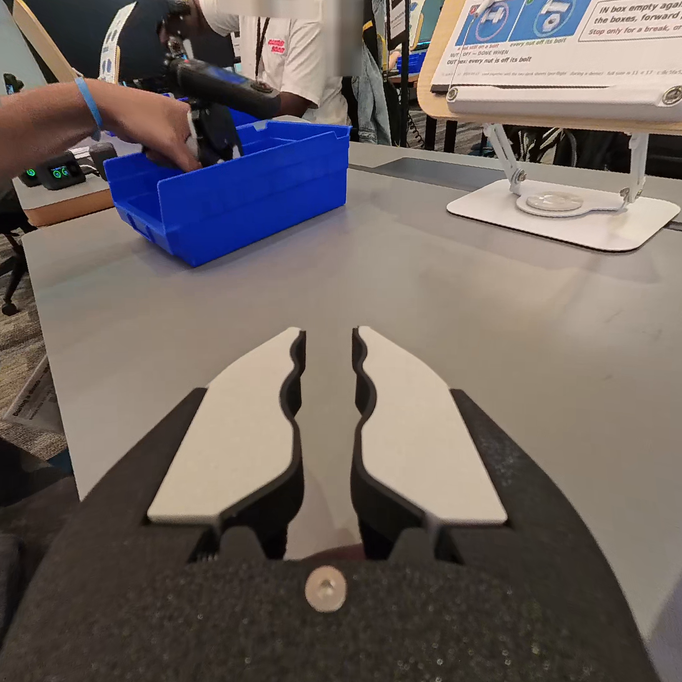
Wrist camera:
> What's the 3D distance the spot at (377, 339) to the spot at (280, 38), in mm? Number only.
1425
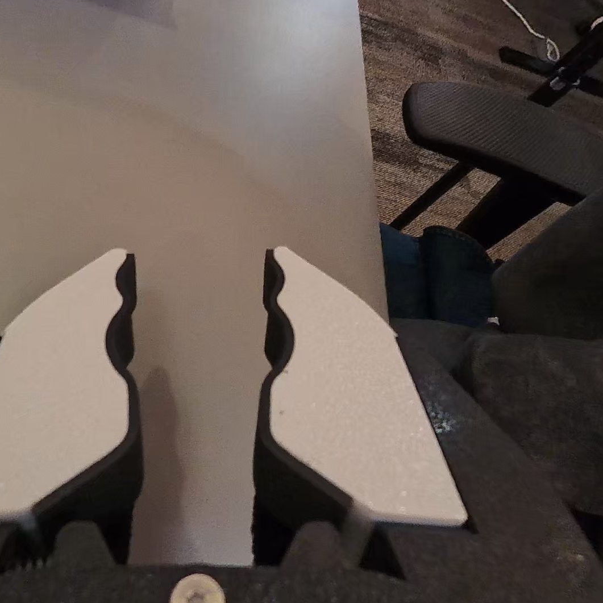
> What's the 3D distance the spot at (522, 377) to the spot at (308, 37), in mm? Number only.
260
